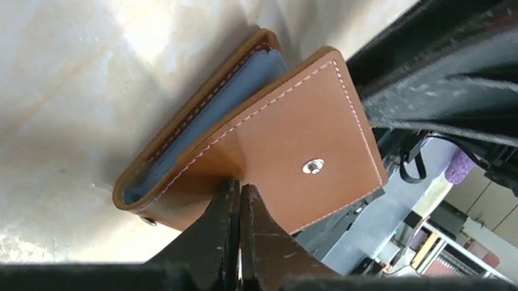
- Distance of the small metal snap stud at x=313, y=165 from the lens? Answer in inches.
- 5.9 in
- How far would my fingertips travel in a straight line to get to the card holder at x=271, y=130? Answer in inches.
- 1.2 in
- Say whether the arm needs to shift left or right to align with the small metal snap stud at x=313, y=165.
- Right
